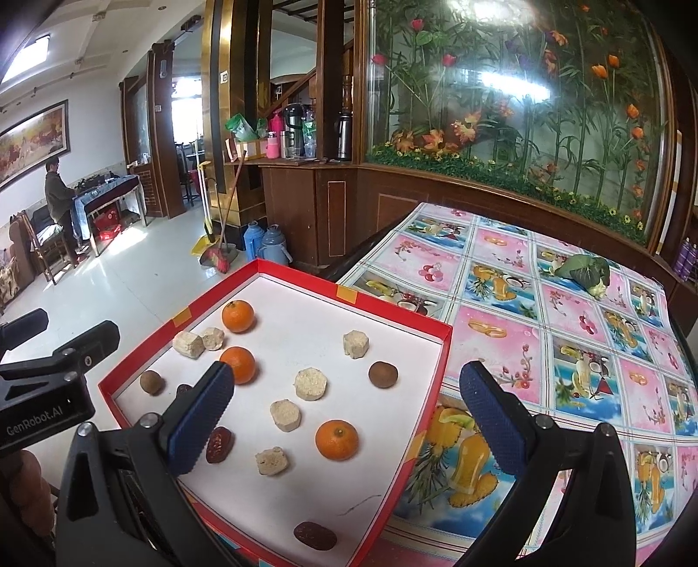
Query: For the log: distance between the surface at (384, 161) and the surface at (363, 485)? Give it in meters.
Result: 1.47 metres.
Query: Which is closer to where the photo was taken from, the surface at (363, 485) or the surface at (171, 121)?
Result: The surface at (363, 485).
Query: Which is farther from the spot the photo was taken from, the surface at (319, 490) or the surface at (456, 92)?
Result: The surface at (456, 92).
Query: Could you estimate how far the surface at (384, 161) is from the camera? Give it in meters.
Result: 1.35 metres.
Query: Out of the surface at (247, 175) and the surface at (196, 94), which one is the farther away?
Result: The surface at (196, 94).
